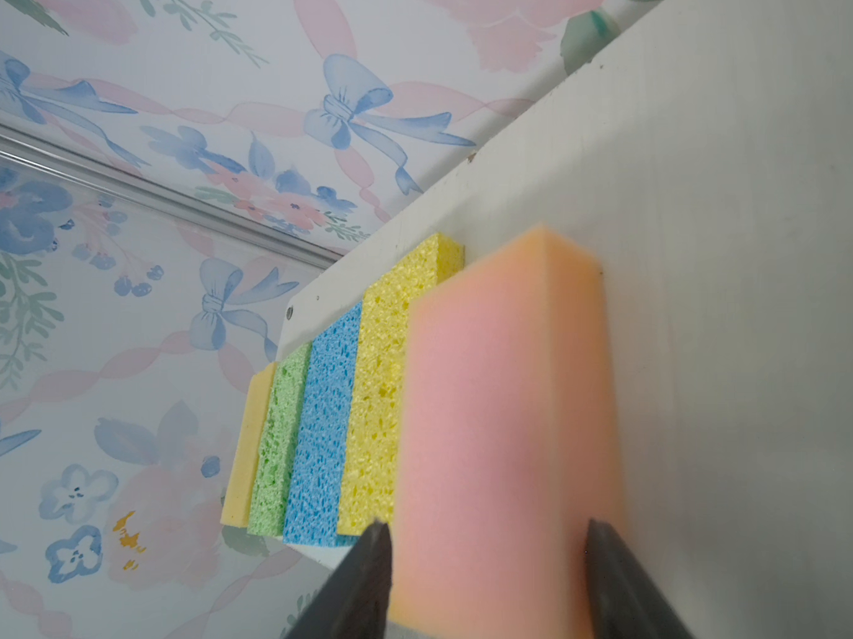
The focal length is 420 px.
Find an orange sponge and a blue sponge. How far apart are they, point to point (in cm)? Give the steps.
Orange sponge: at (508, 440), depth ≈ 11.5 cm
Blue sponge: at (314, 500), depth ≈ 22.5 cm
Difference across the image ≈ 11.7 cm
Depth difference = 22.5 − 11.5 = 11.0 cm
Straight-line distance = √(difference across the image² + depth difference²) = √(11.7² + 11.0²) = 16.1 cm
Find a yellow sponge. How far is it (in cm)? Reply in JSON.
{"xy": [433, 263], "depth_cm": 19.2}
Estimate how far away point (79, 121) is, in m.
0.510
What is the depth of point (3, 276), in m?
0.542
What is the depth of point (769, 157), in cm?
10.5
